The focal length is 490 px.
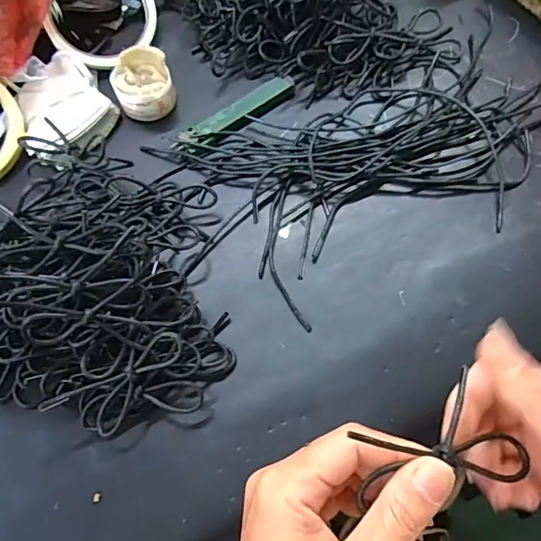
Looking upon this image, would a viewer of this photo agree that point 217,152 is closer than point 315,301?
No

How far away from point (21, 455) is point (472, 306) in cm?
28.7

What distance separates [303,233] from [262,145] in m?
0.080

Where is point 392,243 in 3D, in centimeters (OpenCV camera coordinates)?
(8.3, -1.8, 33.3)

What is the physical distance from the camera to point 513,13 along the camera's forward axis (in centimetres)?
41.8

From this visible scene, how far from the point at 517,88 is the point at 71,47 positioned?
35.9 cm

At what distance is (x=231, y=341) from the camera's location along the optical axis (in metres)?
0.310

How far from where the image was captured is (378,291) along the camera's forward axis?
12.47 inches

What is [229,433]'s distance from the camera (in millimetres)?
284

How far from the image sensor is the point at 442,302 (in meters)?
0.308

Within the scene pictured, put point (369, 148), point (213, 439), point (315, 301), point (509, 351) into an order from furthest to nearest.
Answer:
point (369, 148)
point (315, 301)
point (213, 439)
point (509, 351)

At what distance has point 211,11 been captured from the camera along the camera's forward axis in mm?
424

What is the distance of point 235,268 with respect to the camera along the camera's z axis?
33.1cm

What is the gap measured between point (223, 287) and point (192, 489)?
4.89 inches

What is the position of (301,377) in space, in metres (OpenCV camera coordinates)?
(0.019, 0.065, 0.294)

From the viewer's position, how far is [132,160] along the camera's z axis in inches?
14.70

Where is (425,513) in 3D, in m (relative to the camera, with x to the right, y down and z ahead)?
(0.059, 0.093, 0.185)

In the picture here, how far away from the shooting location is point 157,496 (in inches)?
10.72

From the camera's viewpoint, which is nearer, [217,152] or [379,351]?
[379,351]

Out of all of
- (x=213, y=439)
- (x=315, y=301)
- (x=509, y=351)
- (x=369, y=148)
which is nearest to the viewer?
(x=509, y=351)

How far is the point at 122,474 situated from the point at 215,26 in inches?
13.98

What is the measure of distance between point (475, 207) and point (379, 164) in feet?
0.241

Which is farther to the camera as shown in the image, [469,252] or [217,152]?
[217,152]
